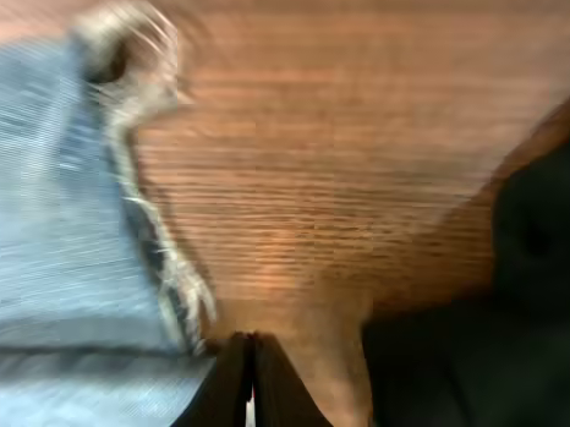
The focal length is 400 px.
required lateral move for the denim @ <12, 266>	left
the denim @ <12, 266> ahead of fingertips along the gripper's pointing direction (centimetres)	3.1
